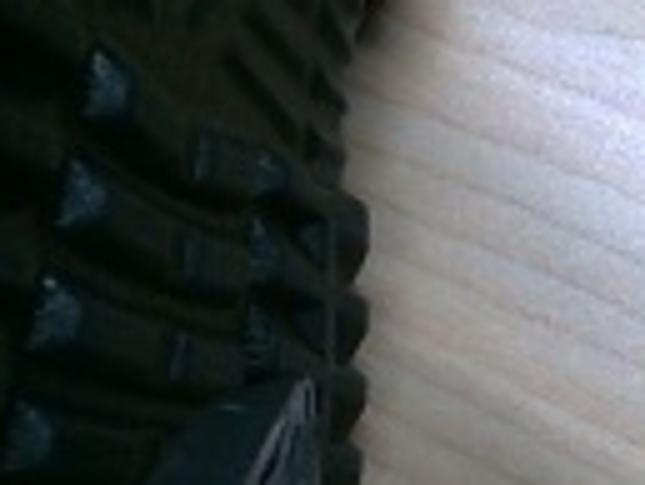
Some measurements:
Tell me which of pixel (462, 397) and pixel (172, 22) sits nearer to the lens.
pixel (172, 22)
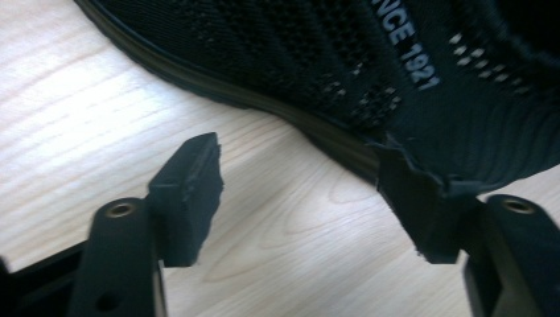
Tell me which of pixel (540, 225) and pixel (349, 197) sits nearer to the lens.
pixel (540, 225)
